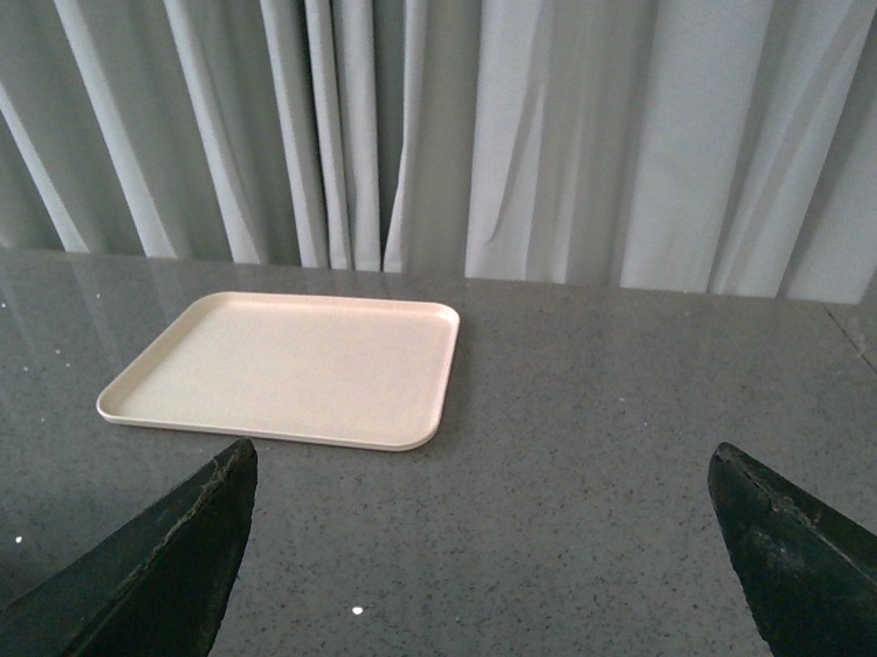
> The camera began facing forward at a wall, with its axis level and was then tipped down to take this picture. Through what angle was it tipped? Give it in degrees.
31
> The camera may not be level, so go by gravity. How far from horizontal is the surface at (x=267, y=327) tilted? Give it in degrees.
1
